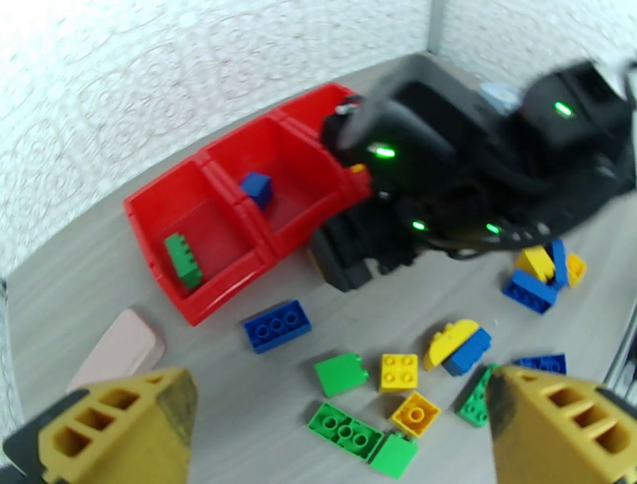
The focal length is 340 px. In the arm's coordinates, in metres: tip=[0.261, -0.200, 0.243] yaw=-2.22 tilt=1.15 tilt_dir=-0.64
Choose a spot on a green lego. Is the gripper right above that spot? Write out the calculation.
Green lego: at (341, 372)
Where the gripper would land: (341, 434)
Error right in the image ≈ 0.001 m
Error up in the image ≈ 0.060 m
Image right, in the arm's axes = (cos(yaw), sin(yaw)) = (cos(-2.22), sin(-2.22)) = (-0.605, -0.797)
Image up, in the arm's axes = (-sin(yaw), cos(yaw)) = (0.797, -0.605)
Move = error right × image right + error up × image up = 0.001 × (-0.605, -0.797) + 0.060 × (0.797, -0.605) = (0.047, -0.037) m
Target = tip + move = (0.261, -0.200) + (0.047, -0.037) = (0.308, -0.237) m
Length of the move = √(0.047² + (-0.037)²) = 0.060 m
Lined up (within 0.02 m)? 0.060 ≥ 0.02, so no
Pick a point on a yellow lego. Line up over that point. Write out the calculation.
Yellow lego: at (399, 368)
Where the gripper would land: (341, 434)
Error right in the image ≈ 0.052 m
Error up in the image ≈ 0.058 m
Image right, in the arm's axes = (cos(yaw), sin(yaw)) = (cos(-2.22), sin(-2.22)) = (-0.605, -0.797)
Image up, in the arm's axes = (-sin(yaw), cos(yaw)) = (0.797, -0.605)
Move = error right × image right + error up × image up = 0.052 × (-0.605, -0.797) + 0.058 × (0.797, -0.605) = (0.015, -0.077) m
Target = tip + move = (0.261, -0.200) + (0.015, -0.077) = (0.276, -0.277) m
Length of the move = √(0.015² + (-0.077)²) = 0.078 m
Already lined up (within 0.02 m)? 0.078 ≥ 0.02, so no
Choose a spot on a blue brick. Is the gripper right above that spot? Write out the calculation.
Blue brick: at (283, 323)
Where the gripper would land: (341, 434)
Error right in the image ≈ -0.057 m
Error up in the image ≈ 0.115 m
Image right, in the arm's axes = (cos(yaw), sin(yaw)) = (cos(-2.22), sin(-2.22)) = (-0.605, -0.797)
Image up, in the arm's axes = (-sin(yaw), cos(yaw)) = (0.797, -0.605)
Move = error right × image right + error up × image up = -0.057 × (-0.605, -0.797) + 0.115 × (0.797, -0.605) = (0.126, -0.024) m
Target = tip + move = (0.261, -0.200) + (0.126, -0.024) = (0.387, -0.224) m
Length of the move = √(0.126² + (-0.024)²) = 0.128 m
Lined up (within 0.02 m)? 0.128 ≥ 0.02, so no
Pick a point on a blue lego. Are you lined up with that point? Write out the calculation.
Blue lego: at (467, 355)
Where the gripper would land: (341, 434)
Error right in the image ≈ 0.123 m
Error up in the image ≈ 0.067 m
Image right, in the arm's axes = (cos(yaw), sin(yaw)) = (cos(-2.22), sin(-2.22)) = (-0.605, -0.797)
Image up, in the arm's axes = (-sin(yaw), cos(yaw)) = (0.797, -0.605)
Move = error right × image right + error up × image up = 0.123 × (-0.605, -0.797) + 0.067 × (0.797, -0.605) = (-0.021, -0.139) m
Target = tip + move = (0.261, -0.200) + (-0.021, -0.139) = (0.240, -0.339) m
Length of the move = √((-0.021)² + (-0.139)²) = 0.141 m
Lined up (within 0.02 m)? 0.141 ≥ 0.02, so no
